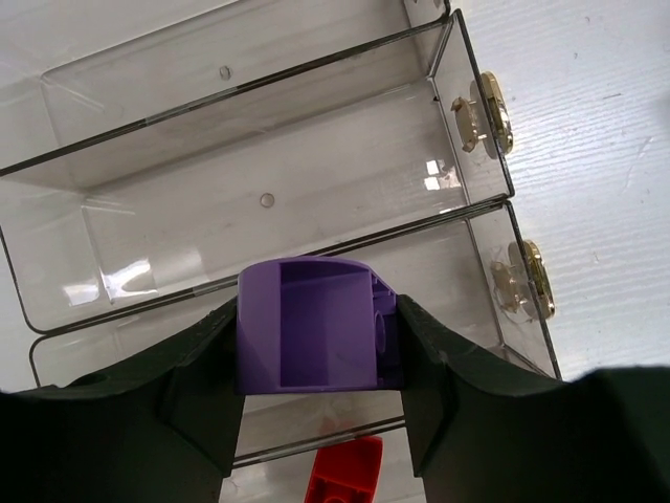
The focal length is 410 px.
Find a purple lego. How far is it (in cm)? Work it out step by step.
Position in the image: (317, 330)
Edges: (314, 257), (319, 391)
Apparent size = sqrt((319 - 314)^2 + (391 - 257)^2) = 134 px
Actual size ≈ 3.4 cm
Distance from the camera = focal length * actual size / apparent size = 410 * 3.4 / 134 = 10.4 cm
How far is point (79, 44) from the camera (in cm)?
24.3
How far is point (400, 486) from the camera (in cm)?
23.6
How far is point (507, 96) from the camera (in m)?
0.227
